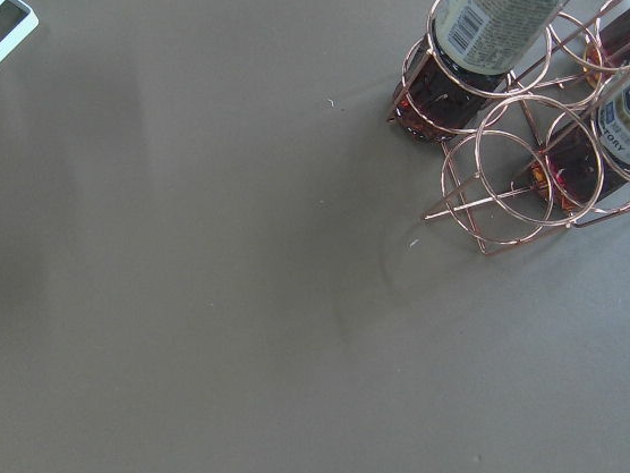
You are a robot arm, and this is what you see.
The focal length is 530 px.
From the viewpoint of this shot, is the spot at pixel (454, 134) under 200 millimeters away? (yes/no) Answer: no
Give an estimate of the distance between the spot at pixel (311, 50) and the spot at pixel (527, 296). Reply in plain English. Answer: Approximately 281 millimeters.
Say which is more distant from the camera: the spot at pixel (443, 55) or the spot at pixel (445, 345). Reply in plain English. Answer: The spot at pixel (445, 345) is more distant.
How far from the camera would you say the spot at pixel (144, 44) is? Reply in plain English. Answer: Somewhere near 440 millimeters.
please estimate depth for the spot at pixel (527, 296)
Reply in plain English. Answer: I'd estimate 439 millimeters.
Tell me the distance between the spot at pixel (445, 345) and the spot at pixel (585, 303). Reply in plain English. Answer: Just about 132 millimeters.
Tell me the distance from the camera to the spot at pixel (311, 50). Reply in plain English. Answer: 461 millimeters or so.
